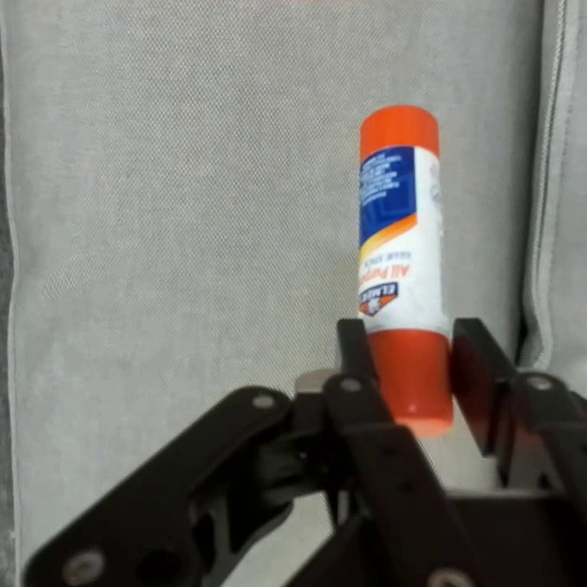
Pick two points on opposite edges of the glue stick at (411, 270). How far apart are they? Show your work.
Real size ≈ 2.3 cm
Endpoints: (358, 273), (441, 269)
Size in the image = sqrt((441 - 358)^2 + (273 - 269)^2) = 83 px
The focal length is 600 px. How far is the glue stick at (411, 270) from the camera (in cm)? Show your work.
Distance = focal length * real size / size in the image = 600 * 2.3 / 83 = 16.6 cm
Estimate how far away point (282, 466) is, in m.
0.118
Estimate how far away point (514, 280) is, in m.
0.341
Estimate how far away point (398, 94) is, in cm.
27.6
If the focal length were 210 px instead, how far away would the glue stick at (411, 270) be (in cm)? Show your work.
Distance = focal length * real size / size in the image = 210 * 2.3 / 83 = 5.8 cm
